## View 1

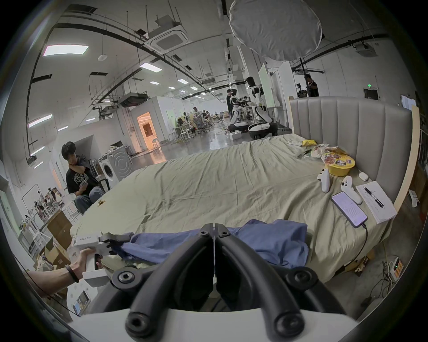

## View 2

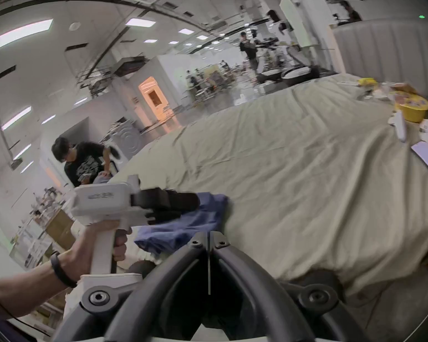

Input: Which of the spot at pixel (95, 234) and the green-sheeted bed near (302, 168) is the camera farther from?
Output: The green-sheeted bed near (302, 168) is further away.
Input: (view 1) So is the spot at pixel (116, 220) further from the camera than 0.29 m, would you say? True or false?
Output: true
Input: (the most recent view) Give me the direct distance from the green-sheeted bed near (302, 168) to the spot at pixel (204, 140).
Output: That's roughly 0.54 m.
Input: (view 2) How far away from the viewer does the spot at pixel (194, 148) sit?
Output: It's about 0.77 m away.
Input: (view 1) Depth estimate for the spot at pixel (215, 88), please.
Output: About 6.63 m.
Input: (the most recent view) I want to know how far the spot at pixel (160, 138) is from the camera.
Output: Somewhere near 1.44 m.
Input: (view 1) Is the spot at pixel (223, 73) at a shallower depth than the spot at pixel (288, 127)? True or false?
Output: false
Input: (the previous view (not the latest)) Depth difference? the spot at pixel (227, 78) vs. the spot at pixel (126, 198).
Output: About 5.82 m further away.
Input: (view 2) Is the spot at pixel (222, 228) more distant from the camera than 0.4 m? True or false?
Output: false
